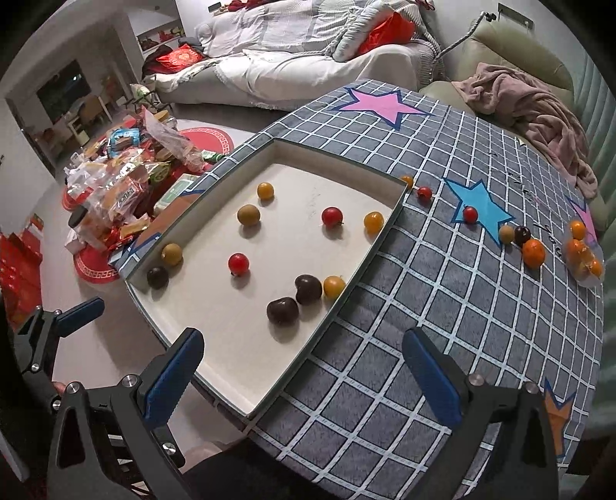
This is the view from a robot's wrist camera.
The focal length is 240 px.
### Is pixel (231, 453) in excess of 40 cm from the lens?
nope

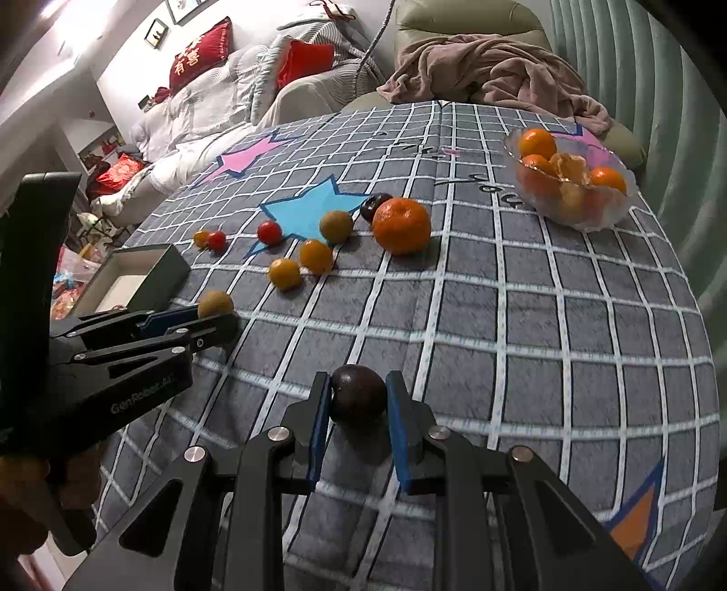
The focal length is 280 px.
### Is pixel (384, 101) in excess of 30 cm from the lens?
yep

